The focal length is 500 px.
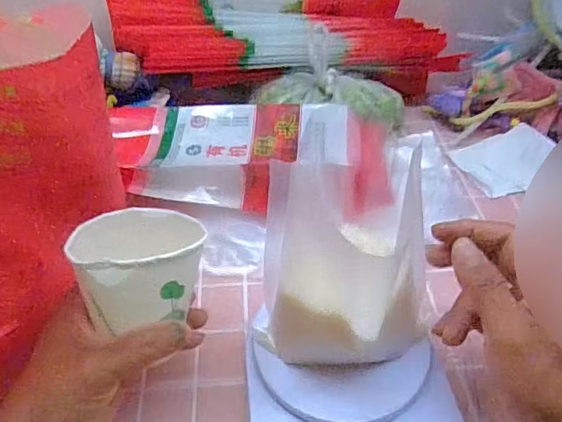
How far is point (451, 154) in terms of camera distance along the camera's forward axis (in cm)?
56.0

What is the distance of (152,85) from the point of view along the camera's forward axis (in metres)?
0.577

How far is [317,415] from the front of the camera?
1.052ft

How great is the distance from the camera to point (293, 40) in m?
0.562

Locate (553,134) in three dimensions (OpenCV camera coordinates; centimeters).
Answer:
(29.6, -8.3, 55.6)

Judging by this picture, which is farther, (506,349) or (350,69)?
(350,69)

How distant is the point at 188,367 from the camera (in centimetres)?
37.6

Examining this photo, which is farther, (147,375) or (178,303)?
(147,375)

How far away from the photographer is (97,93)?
279 mm

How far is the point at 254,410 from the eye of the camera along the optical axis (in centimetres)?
32.4

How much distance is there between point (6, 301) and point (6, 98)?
156 millimetres

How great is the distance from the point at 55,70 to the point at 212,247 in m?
0.245

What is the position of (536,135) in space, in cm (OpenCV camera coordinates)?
(27.6, -8.2, 55.2)

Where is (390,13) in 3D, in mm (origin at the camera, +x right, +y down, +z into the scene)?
(127, -230, 594)

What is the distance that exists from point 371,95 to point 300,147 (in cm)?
10.6

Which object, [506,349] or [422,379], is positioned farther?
[422,379]

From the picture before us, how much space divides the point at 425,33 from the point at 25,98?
463mm

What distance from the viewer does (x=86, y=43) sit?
0.243 metres

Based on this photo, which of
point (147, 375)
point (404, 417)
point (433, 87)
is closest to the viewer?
point (404, 417)

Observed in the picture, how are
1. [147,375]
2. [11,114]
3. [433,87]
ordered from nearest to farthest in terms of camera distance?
[11,114] < [147,375] < [433,87]

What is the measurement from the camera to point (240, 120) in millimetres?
525

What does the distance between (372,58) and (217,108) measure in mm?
190

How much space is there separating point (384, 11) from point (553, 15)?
179mm
